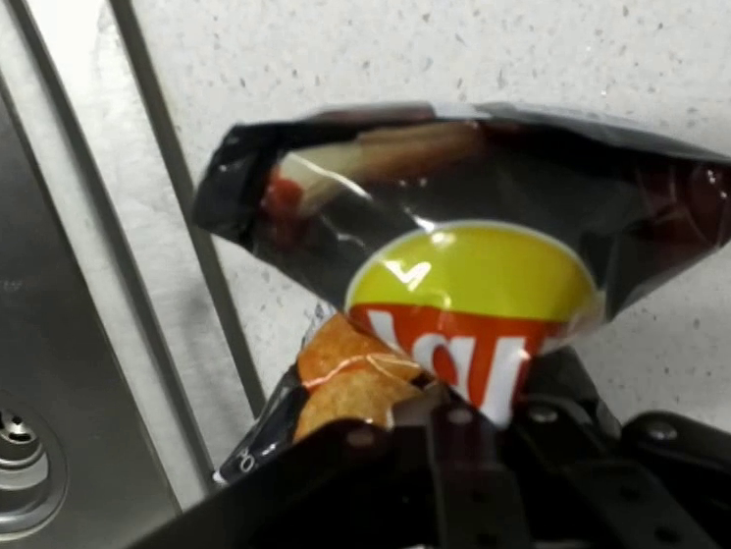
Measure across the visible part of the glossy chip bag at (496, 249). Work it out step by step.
True size ≈ 5.4 cm
Edges: (461, 396), (530, 108)
Size in the image = √((530 − 461)² + (396 − 108)²) = 296 px
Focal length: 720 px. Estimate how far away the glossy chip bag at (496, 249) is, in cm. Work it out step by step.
Distance = focal length × true size / size in the image = 720 × 5.4 / 296 = 13.1 cm
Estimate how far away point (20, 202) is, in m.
0.381
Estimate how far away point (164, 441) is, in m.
0.283
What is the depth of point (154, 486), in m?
0.448
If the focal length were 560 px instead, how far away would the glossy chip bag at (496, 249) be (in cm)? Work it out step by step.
Distance = focal length × true size / size in the image = 560 × 5.4 / 296 = 10.2 cm
